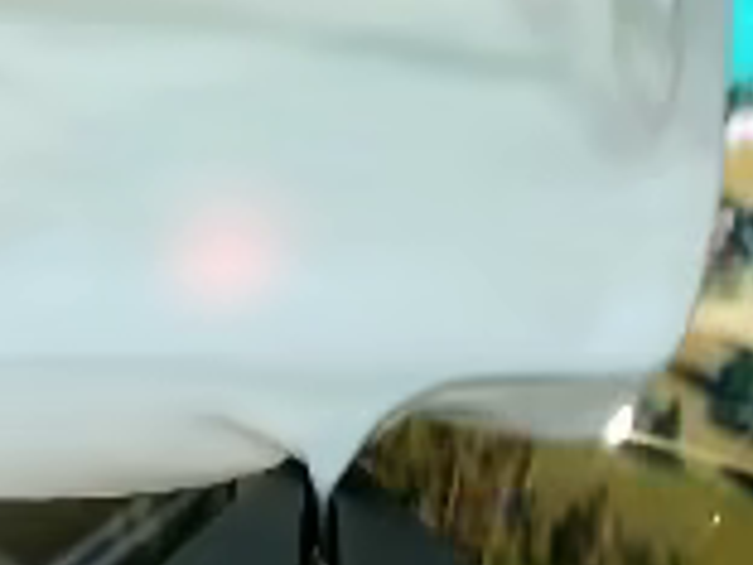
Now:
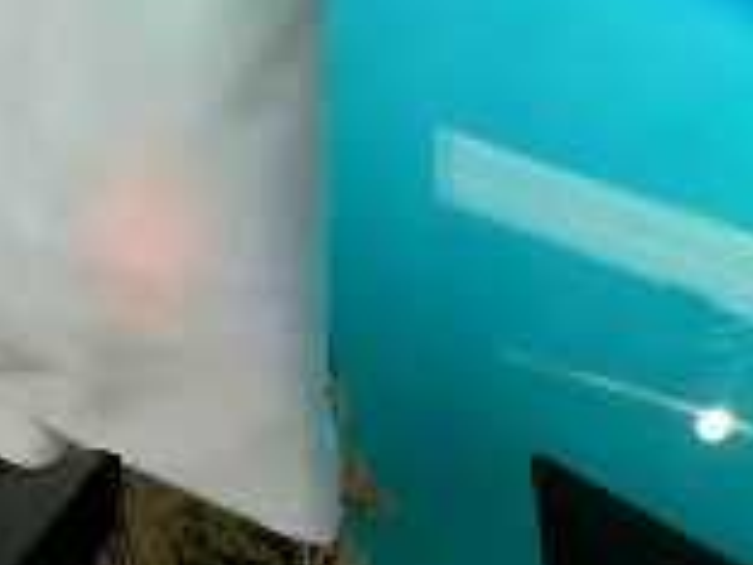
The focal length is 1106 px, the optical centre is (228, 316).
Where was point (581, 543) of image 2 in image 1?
on the gripper
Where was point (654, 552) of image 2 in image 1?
on the gripper
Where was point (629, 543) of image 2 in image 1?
on the gripper
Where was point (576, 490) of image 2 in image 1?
on the gripper
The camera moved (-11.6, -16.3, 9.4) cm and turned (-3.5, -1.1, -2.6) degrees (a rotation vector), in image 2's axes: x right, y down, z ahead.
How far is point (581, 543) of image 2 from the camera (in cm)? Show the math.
Match in image 1: it moves with the camera, so can't triangulate
Depth by eye ≈ 14.1 cm
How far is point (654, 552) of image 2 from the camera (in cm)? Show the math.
Match in image 1: it moves with the camera, so can't triangulate
Depth by eye ≈ 12.7 cm
